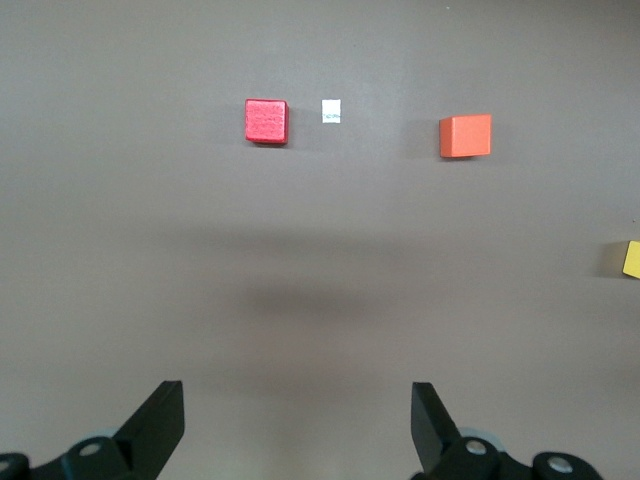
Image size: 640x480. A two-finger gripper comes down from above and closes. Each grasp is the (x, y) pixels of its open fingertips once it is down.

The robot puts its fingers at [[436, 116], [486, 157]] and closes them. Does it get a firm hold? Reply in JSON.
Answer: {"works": true}

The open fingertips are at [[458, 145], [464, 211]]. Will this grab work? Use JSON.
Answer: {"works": false, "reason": "finger_hits_object"}

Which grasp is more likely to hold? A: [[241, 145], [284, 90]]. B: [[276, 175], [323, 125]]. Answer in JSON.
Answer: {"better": "A", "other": "misses"}

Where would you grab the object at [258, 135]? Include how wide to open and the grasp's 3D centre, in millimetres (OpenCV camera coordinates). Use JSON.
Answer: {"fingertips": [[241, 121], [295, 124]], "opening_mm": 70, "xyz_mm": [-71, -158, 506]}

